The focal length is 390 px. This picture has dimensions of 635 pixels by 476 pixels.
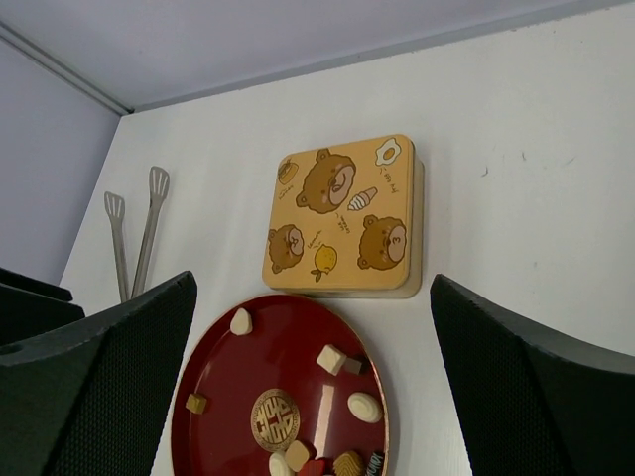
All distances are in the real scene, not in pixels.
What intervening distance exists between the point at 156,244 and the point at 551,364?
0.70 m

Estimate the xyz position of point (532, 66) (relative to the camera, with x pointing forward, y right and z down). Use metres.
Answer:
(0.462, 0.256, -0.205)

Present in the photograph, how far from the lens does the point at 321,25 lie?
22.47 inches

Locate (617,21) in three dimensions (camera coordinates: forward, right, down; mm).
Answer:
(433, 335, -243)

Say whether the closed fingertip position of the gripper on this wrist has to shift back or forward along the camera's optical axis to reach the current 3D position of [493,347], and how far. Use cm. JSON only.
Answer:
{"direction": "back", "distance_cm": 5.2}

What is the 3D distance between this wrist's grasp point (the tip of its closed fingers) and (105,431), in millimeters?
81

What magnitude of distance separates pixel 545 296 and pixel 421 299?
122mm

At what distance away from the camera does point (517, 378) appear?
0.281 feet

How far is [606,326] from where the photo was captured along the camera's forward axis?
13.58 inches

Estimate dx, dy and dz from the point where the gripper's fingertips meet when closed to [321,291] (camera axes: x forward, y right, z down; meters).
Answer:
(0.288, 0.006, 0.042)

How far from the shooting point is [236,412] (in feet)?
1.62

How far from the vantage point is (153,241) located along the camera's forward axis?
0.69 meters

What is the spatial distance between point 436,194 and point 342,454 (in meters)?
0.31

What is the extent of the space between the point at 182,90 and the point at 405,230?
614mm

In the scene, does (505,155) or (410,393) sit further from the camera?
(505,155)

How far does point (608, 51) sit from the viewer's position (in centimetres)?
42.5

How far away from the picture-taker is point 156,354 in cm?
11.4

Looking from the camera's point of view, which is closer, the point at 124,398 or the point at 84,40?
the point at 124,398

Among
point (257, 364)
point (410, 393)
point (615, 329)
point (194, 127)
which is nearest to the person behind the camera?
point (615, 329)

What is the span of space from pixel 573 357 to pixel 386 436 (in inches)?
13.74

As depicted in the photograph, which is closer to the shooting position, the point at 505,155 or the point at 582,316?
the point at 582,316

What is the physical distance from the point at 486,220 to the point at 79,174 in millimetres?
846

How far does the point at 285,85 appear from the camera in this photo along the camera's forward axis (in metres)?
0.67

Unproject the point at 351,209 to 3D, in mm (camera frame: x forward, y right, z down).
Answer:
(444, 37, -32)

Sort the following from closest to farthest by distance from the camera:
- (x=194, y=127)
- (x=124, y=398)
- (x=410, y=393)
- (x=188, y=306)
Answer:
(x=124, y=398), (x=188, y=306), (x=410, y=393), (x=194, y=127)

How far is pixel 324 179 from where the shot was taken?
47.6 cm

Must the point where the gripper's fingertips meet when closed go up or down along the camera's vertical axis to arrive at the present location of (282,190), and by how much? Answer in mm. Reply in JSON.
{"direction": "up", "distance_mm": 78}
